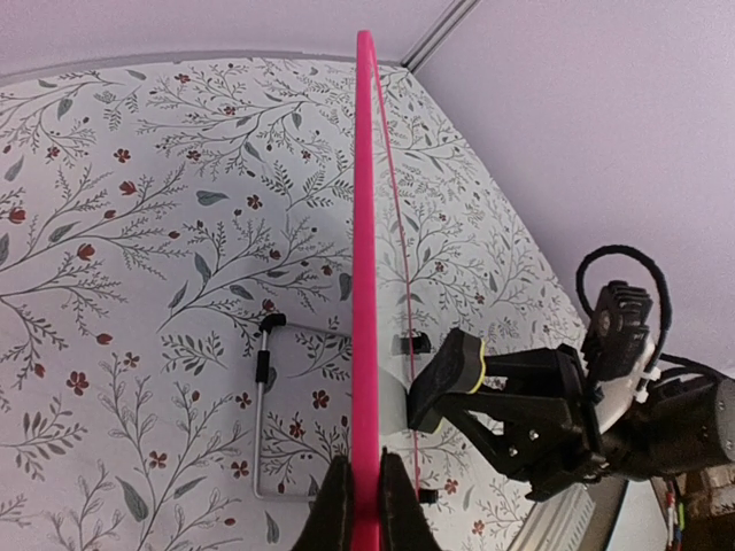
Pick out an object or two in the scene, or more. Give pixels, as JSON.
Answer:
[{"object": "thin metal wire stand", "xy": [260, 404]}]

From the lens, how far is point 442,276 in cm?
48.5

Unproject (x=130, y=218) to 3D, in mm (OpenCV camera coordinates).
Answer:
(-201, -45, 294)

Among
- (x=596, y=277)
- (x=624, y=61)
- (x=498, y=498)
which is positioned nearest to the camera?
(x=498, y=498)

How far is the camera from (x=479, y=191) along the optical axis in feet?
2.121

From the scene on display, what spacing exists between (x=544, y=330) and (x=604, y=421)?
396 mm

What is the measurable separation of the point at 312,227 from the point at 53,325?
265 millimetres

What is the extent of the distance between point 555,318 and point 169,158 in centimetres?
60.9

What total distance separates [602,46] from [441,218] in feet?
1.459

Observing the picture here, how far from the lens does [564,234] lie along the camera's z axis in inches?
27.08

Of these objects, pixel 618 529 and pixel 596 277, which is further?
pixel 596 277

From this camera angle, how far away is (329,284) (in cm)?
38.2

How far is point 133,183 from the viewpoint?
0.309 m

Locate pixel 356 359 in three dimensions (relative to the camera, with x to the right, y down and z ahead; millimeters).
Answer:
(-2, 22, 93)

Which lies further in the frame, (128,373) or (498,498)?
(498,498)

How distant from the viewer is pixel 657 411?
212 millimetres

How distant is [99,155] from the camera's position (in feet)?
0.976

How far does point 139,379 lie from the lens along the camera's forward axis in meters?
0.247
